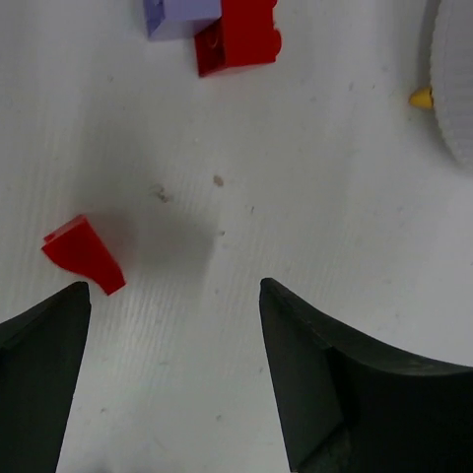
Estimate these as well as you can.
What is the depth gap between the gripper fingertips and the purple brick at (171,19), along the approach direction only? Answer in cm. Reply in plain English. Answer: The fingertips would come level with the purple brick at (171,19) after a forward move of 5 centimeters.
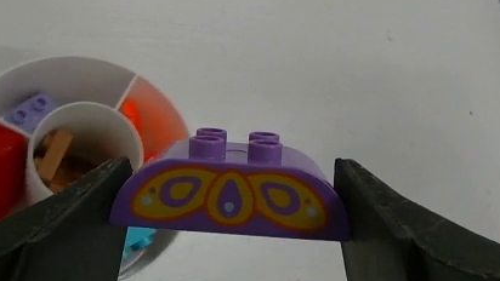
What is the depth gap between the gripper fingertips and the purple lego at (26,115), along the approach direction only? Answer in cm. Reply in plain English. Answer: The fingertips would come level with the purple lego at (26,115) after a forward move of 10 centimeters.
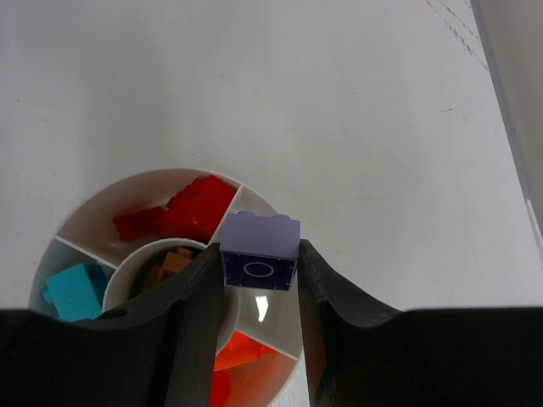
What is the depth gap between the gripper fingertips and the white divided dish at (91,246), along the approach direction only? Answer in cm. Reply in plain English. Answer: The fingertips would come level with the white divided dish at (91,246) after a forward move of 2 centimeters.
